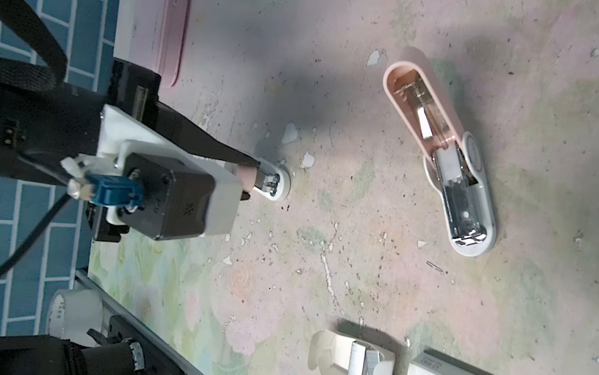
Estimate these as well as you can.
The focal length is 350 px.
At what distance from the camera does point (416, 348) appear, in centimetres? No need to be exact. 21 cm
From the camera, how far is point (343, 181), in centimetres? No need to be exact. 28 cm
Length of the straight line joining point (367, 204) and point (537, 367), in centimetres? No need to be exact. 15 cm
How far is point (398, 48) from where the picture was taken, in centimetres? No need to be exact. 26 cm
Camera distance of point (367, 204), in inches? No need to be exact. 10 in
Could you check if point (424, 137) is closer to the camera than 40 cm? yes
